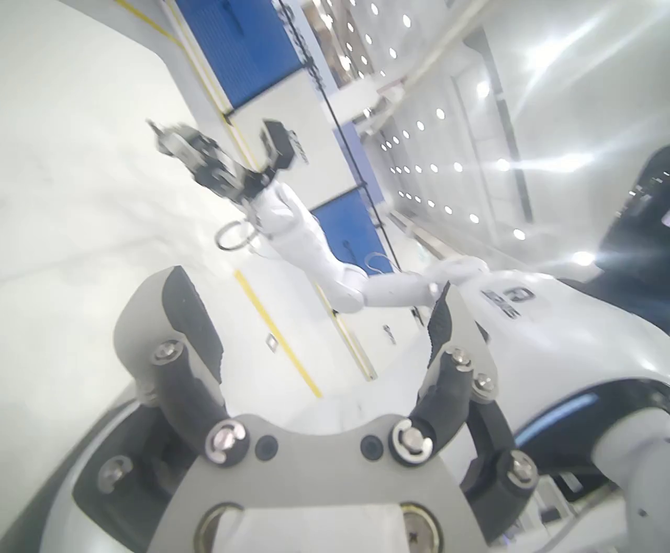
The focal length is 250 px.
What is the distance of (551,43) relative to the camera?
2.65m

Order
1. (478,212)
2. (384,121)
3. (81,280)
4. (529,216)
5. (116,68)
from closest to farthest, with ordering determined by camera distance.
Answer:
(81,280) → (116,68) → (529,216) → (478,212) → (384,121)

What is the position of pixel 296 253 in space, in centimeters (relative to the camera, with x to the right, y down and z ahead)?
(-6.0, -4.8, 52.8)

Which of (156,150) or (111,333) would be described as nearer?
(111,333)

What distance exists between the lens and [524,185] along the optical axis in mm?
4076

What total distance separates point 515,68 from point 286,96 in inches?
129.48

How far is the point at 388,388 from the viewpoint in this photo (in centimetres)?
43.5

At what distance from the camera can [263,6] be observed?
99.04 inches

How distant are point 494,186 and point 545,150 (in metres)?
1.33

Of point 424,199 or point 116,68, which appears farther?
point 424,199

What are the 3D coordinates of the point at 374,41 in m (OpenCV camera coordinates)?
(1.109, -5.285, 5.339)

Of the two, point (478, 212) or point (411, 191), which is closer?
point (478, 212)

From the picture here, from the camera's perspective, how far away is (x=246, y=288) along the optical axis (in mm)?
1928

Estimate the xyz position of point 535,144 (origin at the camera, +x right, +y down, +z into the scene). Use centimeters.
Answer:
(316.6, -198.9, 355.4)

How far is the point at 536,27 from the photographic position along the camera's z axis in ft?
8.86

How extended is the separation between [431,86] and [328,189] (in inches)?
152.20

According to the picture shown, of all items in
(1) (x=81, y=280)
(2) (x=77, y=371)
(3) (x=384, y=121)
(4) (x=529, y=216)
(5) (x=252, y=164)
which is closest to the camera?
(2) (x=77, y=371)

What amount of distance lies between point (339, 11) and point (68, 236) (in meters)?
7.79

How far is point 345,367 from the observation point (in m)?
3.48

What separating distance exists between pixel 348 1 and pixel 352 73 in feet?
4.50

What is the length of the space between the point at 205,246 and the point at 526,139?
5.03 metres

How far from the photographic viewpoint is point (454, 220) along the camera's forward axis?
628.7 cm

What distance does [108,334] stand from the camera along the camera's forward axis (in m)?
0.29
